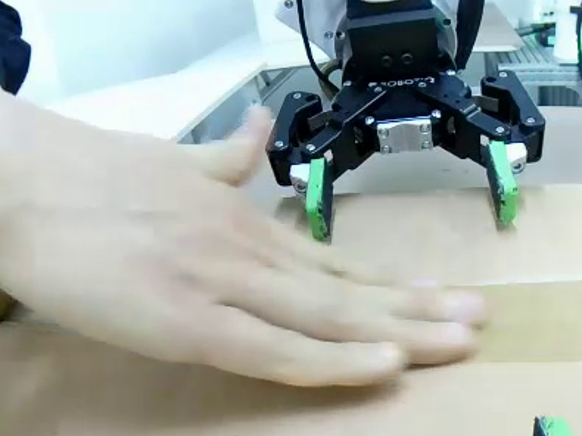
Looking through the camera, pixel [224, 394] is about 0.189 meters away.
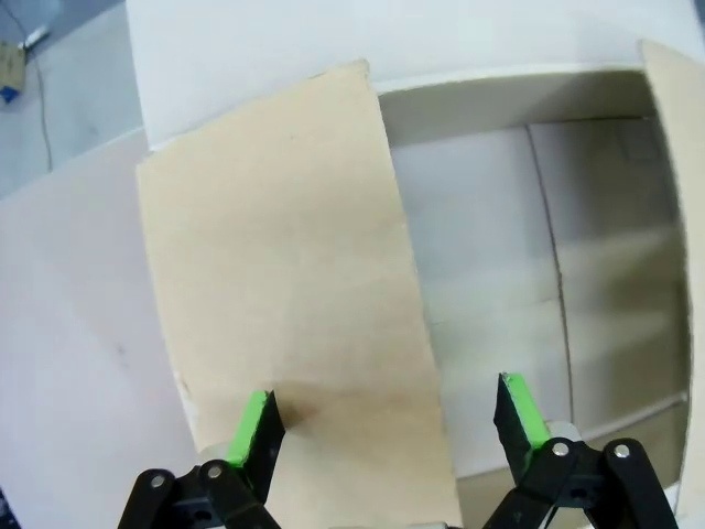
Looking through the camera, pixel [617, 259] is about 0.260 meters away.
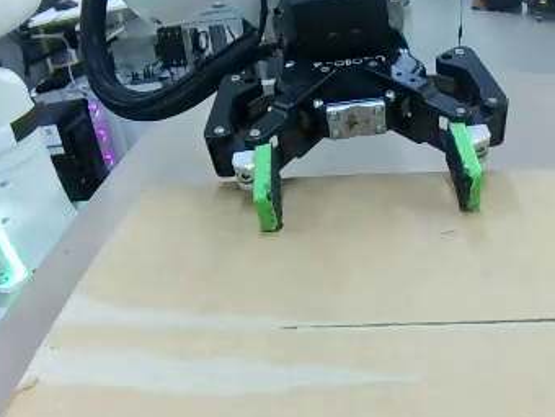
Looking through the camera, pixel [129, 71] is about 2.411 meters away.
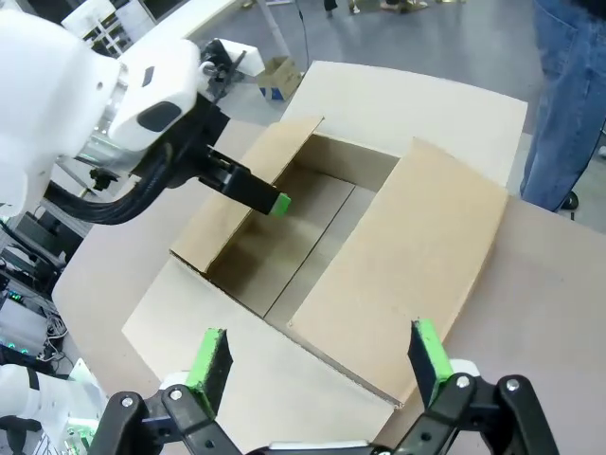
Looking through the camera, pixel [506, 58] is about 1.682 meters away.
